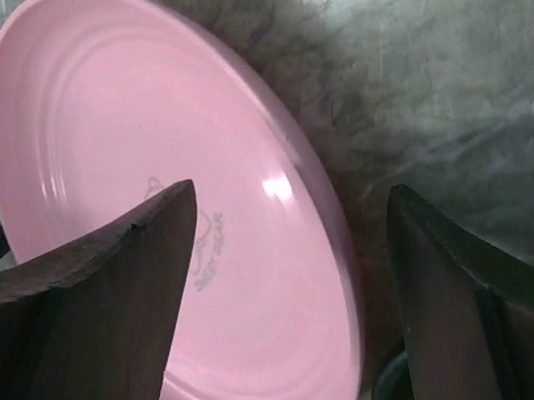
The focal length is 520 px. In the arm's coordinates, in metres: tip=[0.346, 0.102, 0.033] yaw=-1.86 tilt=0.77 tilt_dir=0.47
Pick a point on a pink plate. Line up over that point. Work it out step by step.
Pink plate: pixel (117, 101)
Going straight down, the gripper lands at: (329, 170)
Gap right in the image ≈ -0.098 m
Gap up in the image ≈ 0.010 m
Image right, in the arm's axes = (cos(yaw), sin(yaw)) = (cos(-1.86), sin(-1.86)) = (-0.285, -0.958)
Image up, in the arm's axes = (-sin(yaw), cos(yaw)) = (0.958, -0.285)
Move = gap right × image right + gap up × image up = -0.098 × (-0.285, -0.958) + 0.010 × (0.958, -0.285) = (0.038, 0.091) m
Target = tip + move = (0.346, 0.102) + (0.038, 0.091) = (0.384, 0.193) m
Length of the move = √(0.038² + 0.091²) = 0.099 m
Already lined up (within 0.02 m)? 0.099 ≥ 0.02, so no
